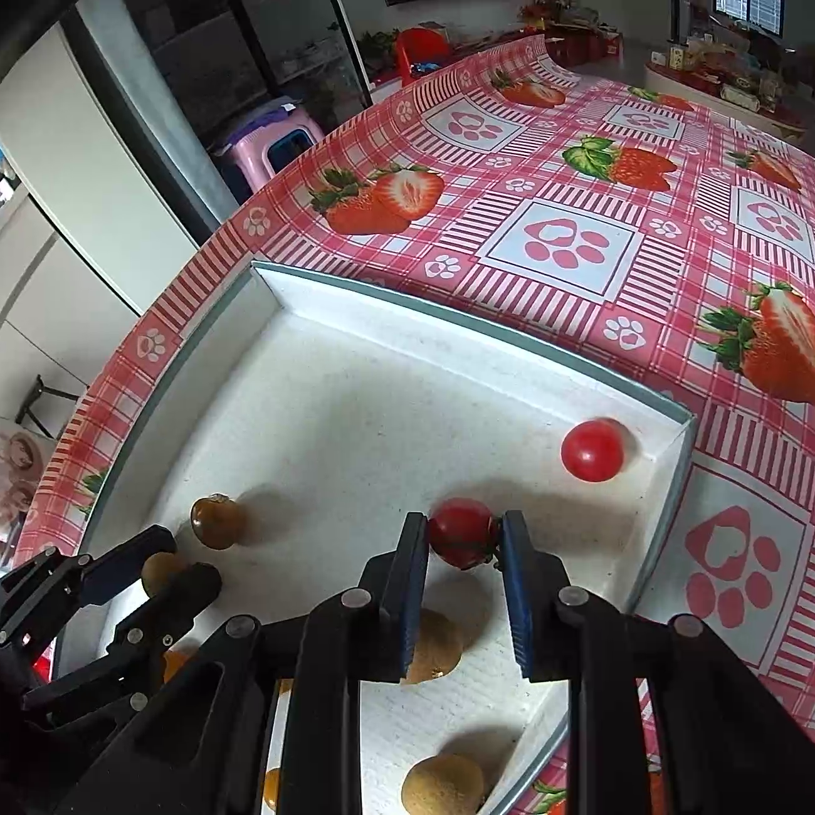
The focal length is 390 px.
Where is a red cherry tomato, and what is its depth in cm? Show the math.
Position in the image: (462, 525)
Edges: (461, 498), (461, 568)
Apparent size = 568 - 498 = 70 px
True size: about 2.2 cm
Distance from the camera = focal length * true size / apparent size = 390 * 2.2 / 70 = 12.3 cm
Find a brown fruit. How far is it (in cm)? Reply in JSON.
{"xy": [437, 646], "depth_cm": 10.3}
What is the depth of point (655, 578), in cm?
11.5
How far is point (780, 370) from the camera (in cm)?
13.5
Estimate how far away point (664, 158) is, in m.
0.218
